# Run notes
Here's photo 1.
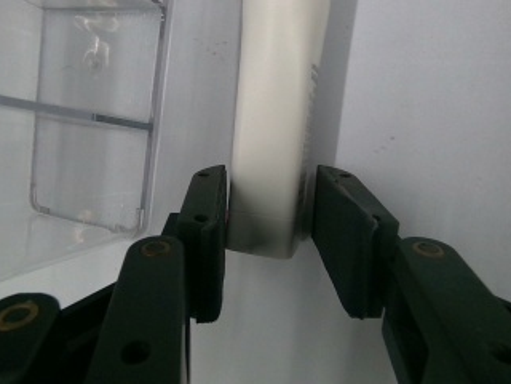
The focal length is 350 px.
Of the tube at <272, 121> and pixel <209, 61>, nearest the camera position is the tube at <272, 121>.
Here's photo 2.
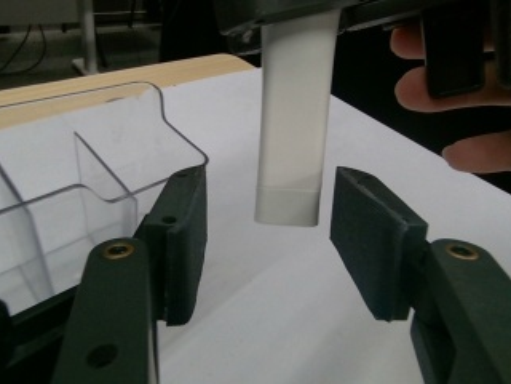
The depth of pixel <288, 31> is 11cm.
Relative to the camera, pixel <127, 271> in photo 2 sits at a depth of 6cm.
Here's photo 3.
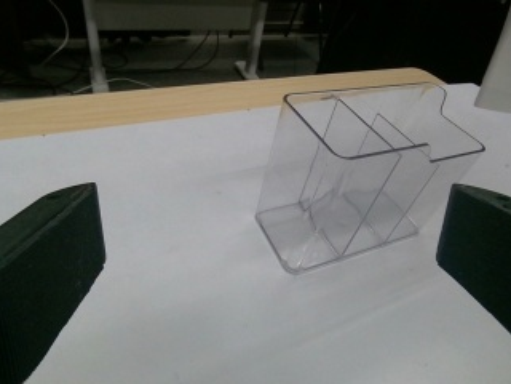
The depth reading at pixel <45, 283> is 7cm.
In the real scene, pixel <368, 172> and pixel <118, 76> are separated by 168cm, point to point.
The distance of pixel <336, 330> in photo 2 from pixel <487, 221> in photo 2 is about 23cm.
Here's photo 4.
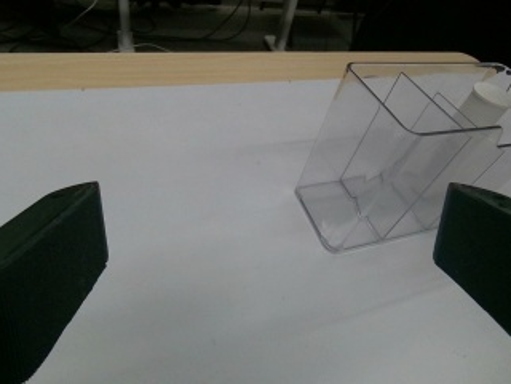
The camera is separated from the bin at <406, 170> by 17cm.
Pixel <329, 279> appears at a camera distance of 22cm.
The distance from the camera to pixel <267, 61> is 43cm.
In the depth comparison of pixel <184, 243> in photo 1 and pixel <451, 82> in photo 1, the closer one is pixel <184, 243> in photo 1.
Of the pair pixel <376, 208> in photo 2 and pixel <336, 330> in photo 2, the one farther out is pixel <336, 330> in photo 2.
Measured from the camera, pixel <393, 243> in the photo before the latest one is 27cm away.
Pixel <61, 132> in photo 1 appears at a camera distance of 14cm.
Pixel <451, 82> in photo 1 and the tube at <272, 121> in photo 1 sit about 5cm from each other.
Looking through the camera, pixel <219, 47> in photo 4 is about 169cm away.
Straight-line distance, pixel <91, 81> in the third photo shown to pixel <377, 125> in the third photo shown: 159cm.
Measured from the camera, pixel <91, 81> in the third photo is 153cm away.
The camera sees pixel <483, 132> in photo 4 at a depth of 17cm.
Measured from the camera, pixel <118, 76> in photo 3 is 161cm away.
